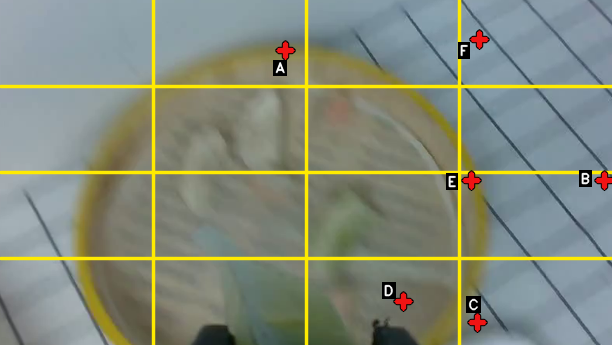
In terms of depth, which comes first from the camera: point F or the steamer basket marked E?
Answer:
The steamer basket marked E
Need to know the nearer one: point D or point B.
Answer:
Point D
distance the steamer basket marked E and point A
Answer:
14.9 centimetres
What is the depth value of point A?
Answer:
47.3 centimetres
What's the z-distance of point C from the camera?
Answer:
48.1 centimetres
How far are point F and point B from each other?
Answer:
14.8 centimetres
